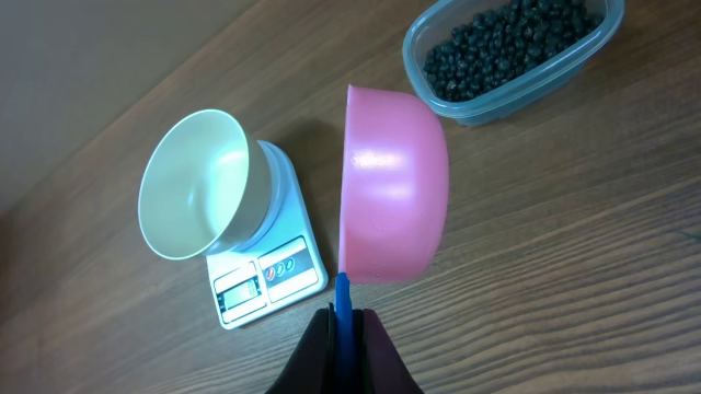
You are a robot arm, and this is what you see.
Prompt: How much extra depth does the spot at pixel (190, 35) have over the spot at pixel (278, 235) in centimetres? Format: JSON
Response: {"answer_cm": 18.6}

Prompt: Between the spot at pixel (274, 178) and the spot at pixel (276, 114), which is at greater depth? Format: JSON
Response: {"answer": "spot at pixel (276, 114)"}

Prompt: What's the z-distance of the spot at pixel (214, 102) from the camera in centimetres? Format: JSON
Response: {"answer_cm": 55.8}

